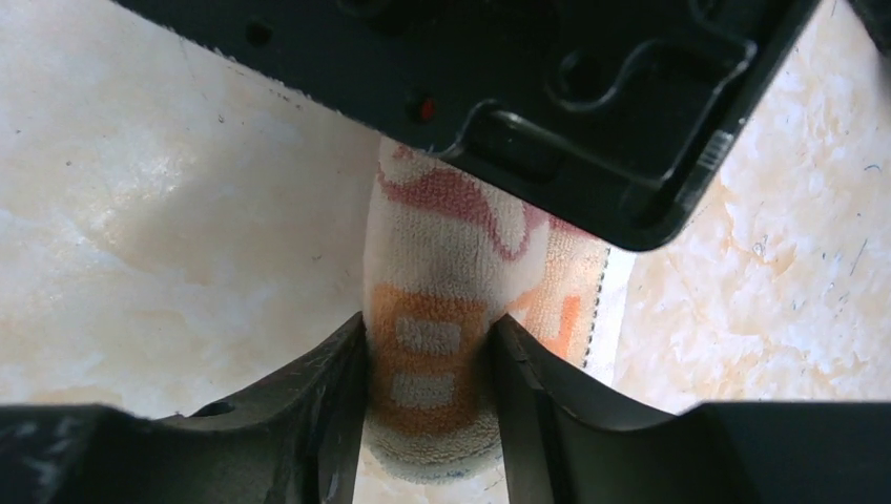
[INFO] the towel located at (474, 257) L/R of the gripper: Right.
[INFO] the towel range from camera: 0.12 metres.
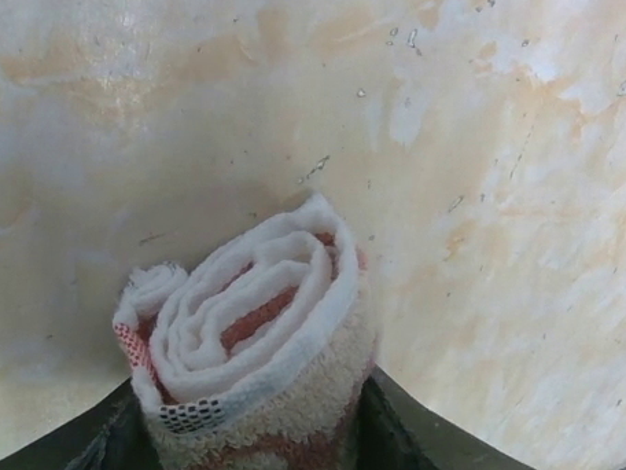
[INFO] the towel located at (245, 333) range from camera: 0.12 metres.
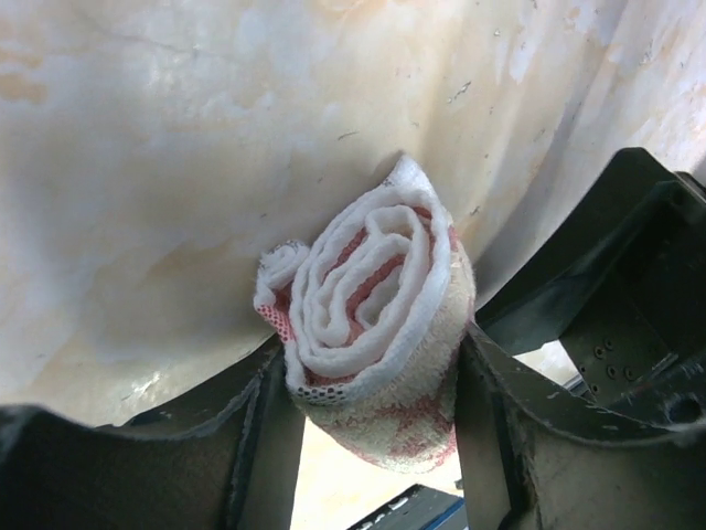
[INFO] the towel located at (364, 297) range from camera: 0.12 metres.
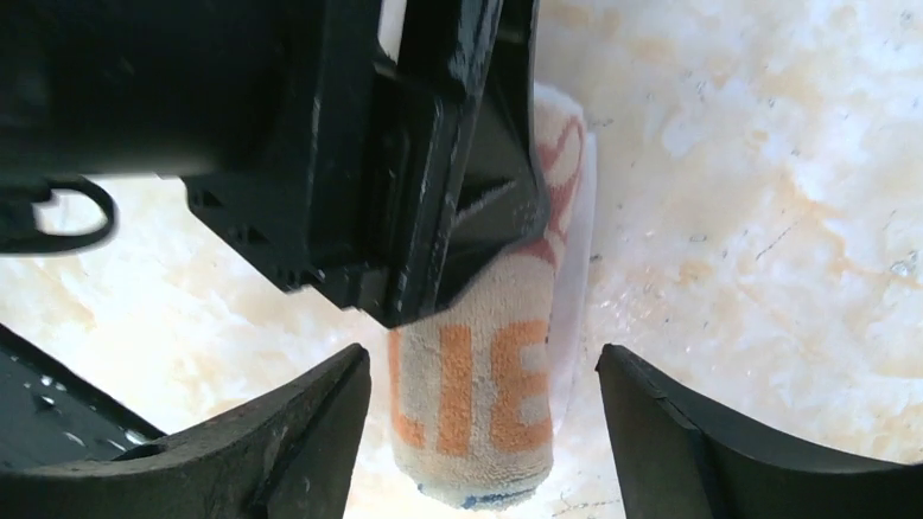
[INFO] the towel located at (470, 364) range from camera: 0.16 metres.
